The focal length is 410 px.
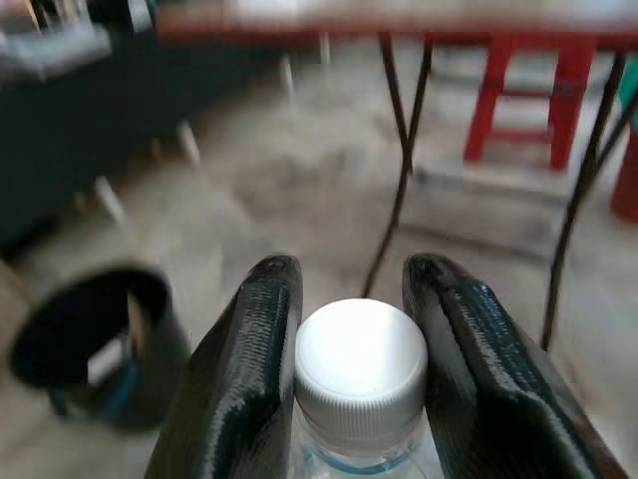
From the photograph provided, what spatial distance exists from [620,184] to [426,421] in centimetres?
133.6

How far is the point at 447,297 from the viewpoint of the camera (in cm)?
7.3

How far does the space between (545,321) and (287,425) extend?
960 mm

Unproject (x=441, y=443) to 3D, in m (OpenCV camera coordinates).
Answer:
(0.022, 0.038, 0.074)

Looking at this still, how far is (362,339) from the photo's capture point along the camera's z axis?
0.273ft

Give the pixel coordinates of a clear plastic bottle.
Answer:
(359,373)

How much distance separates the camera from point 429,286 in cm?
8.1

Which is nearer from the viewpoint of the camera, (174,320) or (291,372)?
(291,372)

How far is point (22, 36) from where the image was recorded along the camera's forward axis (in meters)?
1.013

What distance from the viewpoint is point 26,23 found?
1019mm

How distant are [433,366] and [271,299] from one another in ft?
0.110

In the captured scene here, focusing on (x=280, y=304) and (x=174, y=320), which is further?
(x=174, y=320)

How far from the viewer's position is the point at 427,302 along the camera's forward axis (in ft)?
0.267

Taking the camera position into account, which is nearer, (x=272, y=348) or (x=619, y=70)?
(x=272, y=348)

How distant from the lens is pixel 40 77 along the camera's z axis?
3.303 feet

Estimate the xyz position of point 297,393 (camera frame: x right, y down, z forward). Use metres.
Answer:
(-0.004, 0.030, 0.079)

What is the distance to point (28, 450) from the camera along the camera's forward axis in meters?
0.885
